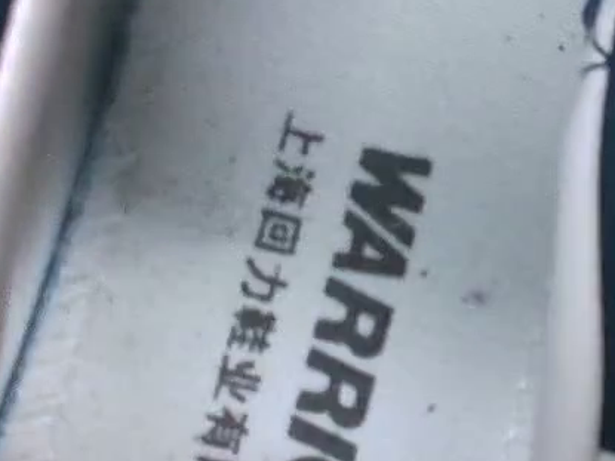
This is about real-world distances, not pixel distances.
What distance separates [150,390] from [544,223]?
0.049m

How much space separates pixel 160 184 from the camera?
0.156 meters

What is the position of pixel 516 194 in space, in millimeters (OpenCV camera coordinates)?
(25, -4, 156)

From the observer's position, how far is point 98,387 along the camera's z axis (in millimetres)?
154

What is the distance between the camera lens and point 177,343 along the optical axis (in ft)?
0.505

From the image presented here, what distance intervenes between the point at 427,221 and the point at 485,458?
0.029 metres

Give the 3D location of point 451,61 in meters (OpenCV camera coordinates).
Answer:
(0.017, -0.020, 0.156)

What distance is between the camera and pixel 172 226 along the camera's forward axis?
6.11 inches

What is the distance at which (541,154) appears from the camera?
15.6 centimetres

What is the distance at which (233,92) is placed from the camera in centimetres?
15.6

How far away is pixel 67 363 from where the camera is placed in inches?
6.08

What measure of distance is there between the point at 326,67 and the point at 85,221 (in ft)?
0.106

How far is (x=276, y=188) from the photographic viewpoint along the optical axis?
0.156 meters

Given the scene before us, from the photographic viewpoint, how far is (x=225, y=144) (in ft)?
0.512

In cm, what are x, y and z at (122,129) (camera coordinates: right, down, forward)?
(-2.1, -1.1, 15.6)
